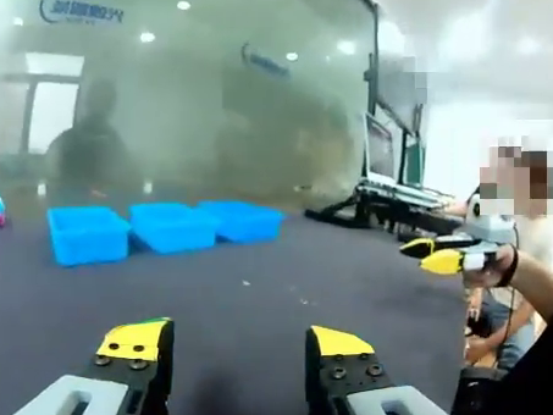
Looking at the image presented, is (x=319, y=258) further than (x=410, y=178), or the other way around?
(x=410, y=178)

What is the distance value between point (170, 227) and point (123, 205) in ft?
0.981

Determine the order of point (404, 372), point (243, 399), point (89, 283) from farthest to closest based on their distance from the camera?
point (89, 283)
point (404, 372)
point (243, 399)

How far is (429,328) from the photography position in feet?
0.805

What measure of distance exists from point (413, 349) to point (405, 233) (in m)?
0.553

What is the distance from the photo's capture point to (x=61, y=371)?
4.20 inches

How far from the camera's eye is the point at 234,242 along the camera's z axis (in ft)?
1.623

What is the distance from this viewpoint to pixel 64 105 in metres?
0.406

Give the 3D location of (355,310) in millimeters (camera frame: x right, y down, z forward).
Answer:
(99, 123, 287)

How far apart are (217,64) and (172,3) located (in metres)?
0.247

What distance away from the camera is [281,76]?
0.887m

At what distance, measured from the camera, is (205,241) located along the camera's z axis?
0.435 m

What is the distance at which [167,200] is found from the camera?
26.32 inches

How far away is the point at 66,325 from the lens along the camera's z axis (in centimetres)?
15.6

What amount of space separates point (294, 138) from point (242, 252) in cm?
67.3

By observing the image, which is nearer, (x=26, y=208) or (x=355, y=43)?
(x=26, y=208)

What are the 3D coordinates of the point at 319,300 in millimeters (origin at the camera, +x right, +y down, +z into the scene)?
(55, 114, 304)

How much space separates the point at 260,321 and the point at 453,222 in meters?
1.731

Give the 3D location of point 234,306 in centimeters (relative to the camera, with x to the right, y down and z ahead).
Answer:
(-4.3, 10.7, 26.3)

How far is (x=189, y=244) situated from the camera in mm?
411

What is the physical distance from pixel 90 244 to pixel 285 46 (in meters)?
0.945

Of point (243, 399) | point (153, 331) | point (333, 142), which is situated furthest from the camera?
point (333, 142)

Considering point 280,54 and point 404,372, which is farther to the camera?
point 280,54
